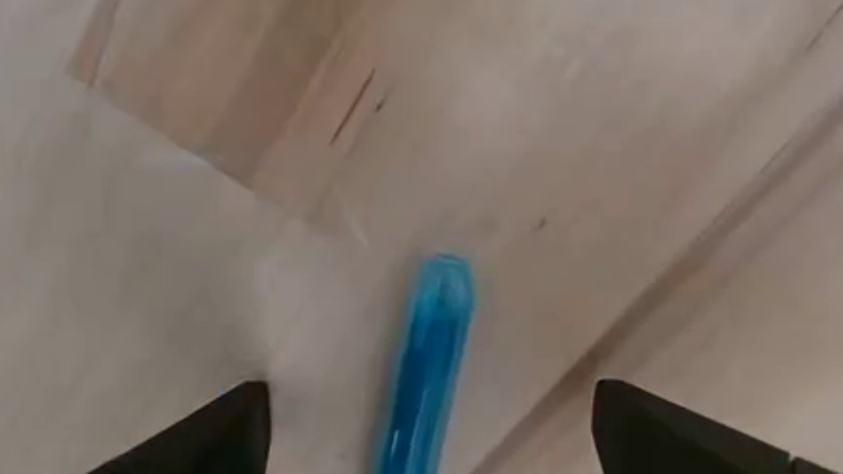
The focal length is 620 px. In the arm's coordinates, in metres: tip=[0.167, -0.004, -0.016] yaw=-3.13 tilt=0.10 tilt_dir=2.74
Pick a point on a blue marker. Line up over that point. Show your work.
Blue marker: at (408, 442)
Where the gripper would land: (438, 413)
Offset right in the image ≈ -0.005 m
Offset up in the image ≈ -0.006 m
Image right, in the arm's axes = (cos(yaw), sin(yaw)) = (cos(-3.13), sin(-3.13)) = (-1.000, -0.012)
Image up, in the arm's axes = (-sin(yaw), cos(yaw)) = (0.012, -1.000)
Move = offset right × image right + offset up × image up = -0.005 × (-1.000, -0.012) + (-0.006) × (0.012, -1.000) = (0.005, 0.006) m
Target = tip + move = (0.167, -0.004) + (0.005, 0.006) = (0.172, 0.002) m
Length of the move = √(0.005² + 0.006²) = 0.008 m
Lined up before the move (within 0.02 m)? 0.008 < 0.02, so yes
